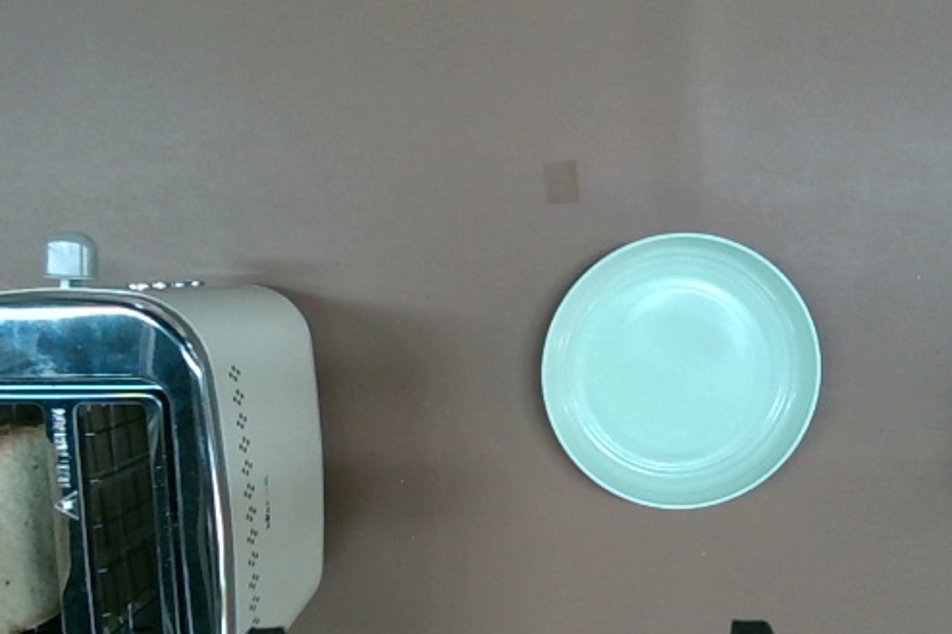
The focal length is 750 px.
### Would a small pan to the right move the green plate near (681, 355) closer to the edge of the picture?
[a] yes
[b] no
b

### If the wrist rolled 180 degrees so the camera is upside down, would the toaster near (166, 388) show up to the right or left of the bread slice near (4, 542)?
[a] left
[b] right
a

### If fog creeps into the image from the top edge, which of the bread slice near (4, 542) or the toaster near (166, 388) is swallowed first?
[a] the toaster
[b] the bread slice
a

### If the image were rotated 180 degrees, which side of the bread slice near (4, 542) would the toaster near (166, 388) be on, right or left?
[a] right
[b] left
b

